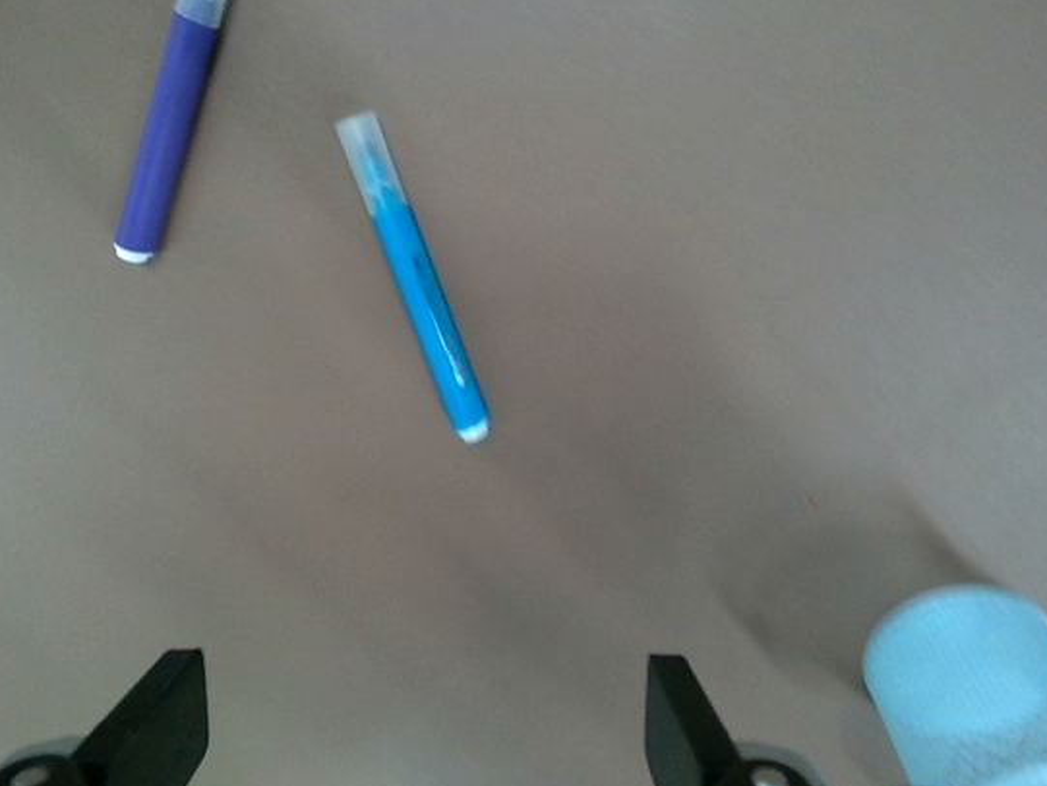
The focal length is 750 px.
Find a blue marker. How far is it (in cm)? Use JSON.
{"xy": [417, 281], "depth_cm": 29.0}
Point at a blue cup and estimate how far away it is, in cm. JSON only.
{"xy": [993, 697], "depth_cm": 26.5}
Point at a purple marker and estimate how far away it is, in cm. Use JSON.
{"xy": [173, 107], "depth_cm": 27.4}
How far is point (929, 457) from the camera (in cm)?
29.7
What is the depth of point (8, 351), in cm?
33.8
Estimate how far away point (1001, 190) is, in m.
0.257
